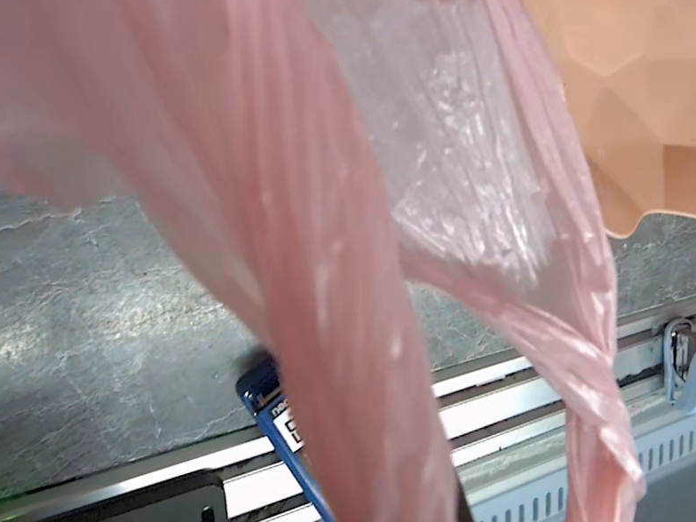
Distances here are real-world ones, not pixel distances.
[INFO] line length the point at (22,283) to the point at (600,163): 30.8 cm
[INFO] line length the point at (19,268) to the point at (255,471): 15.2 cm
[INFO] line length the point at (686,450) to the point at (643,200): 25.2 cm
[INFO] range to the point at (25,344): 30.1 cm
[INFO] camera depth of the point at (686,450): 49.1 cm
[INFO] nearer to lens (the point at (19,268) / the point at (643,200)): the point at (19,268)
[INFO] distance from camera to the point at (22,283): 29.3 cm
